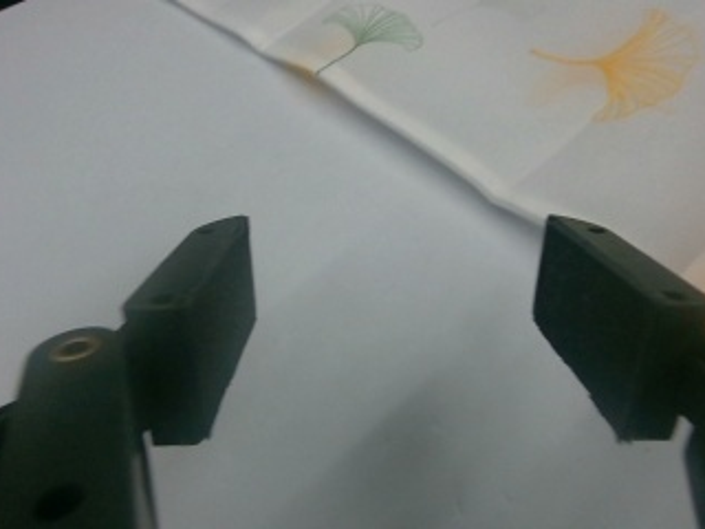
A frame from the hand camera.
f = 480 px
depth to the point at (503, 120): 19 cm
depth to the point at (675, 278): 8 cm
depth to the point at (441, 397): 14 cm
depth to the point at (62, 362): 7 cm
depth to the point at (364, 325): 16 cm
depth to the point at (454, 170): 18 cm
